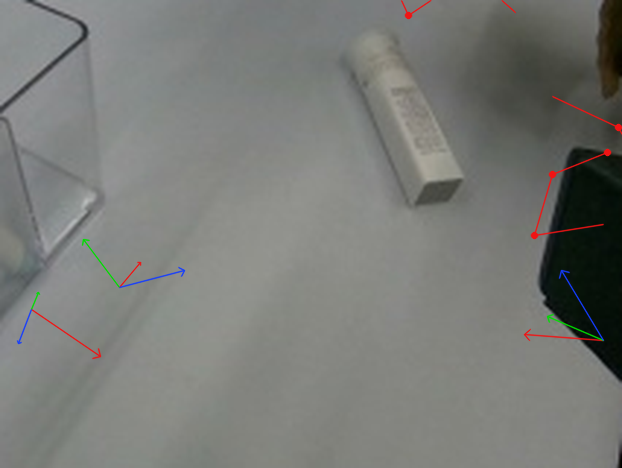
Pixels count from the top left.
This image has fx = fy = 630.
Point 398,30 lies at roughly 354 millimeters from the camera.
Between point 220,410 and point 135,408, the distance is 29 millimeters.
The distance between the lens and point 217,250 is 253 millimeters.
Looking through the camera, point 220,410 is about 217 millimeters away.
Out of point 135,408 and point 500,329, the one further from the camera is point 500,329.
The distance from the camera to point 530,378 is 248 millimeters.
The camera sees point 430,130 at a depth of 283 millimeters.
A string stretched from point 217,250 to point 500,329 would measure 113 millimeters.
